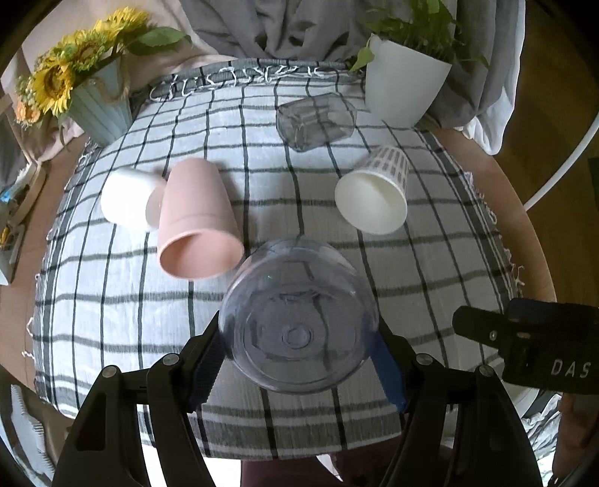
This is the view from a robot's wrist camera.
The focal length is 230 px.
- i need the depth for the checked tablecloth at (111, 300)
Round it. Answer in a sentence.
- The z-distance from the camera to the checked tablecloth at (111, 300) is 0.18 meters.
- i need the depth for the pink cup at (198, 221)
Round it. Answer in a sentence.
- The z-distance from the camera to the pink cup at (198, 221) is 0.15 meters.
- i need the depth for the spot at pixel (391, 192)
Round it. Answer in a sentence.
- The z-distance from the camera to the spot at pixel (391, 192) is 0.19 meters.
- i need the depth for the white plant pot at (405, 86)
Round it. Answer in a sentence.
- The z-distance from the camera to the white plant pot at (405, 86) is 0.27 meters.
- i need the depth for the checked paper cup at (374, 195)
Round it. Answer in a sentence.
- The z-distance from the camera to the checked paper cup at (374, 195) is 0.20 meters.
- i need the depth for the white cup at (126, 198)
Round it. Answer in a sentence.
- The z-distance from the camera to the white cup at (126, 198) is 0.18 meters.
